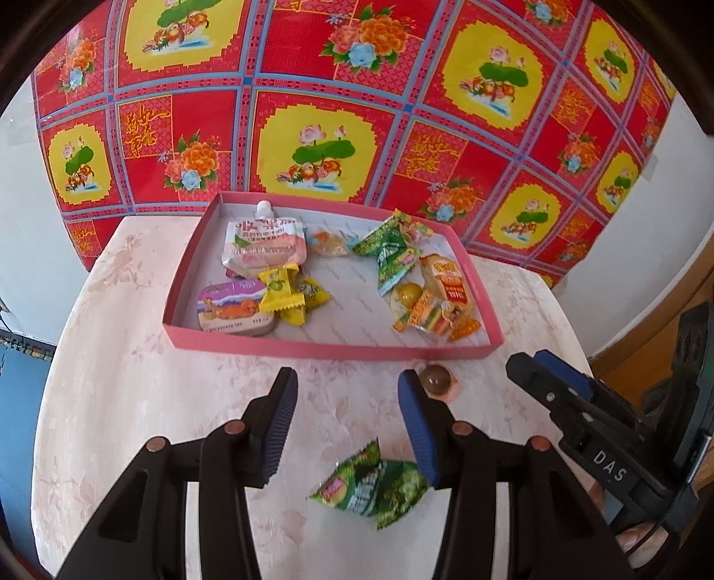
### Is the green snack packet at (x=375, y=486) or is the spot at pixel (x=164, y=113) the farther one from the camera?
The spot at pixel (x=164, y=113) is further.

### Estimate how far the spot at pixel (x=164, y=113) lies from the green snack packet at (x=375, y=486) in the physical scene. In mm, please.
Close to 337 millimetres.

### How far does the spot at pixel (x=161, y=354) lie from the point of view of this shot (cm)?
About 16.8 centimetres from the camera.

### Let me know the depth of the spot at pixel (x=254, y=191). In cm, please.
Close to 25.9 centimetres.

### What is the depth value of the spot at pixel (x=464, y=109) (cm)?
Roughly 19.6 centimetres.

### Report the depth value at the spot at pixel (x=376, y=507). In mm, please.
It's 125 millimetres away.

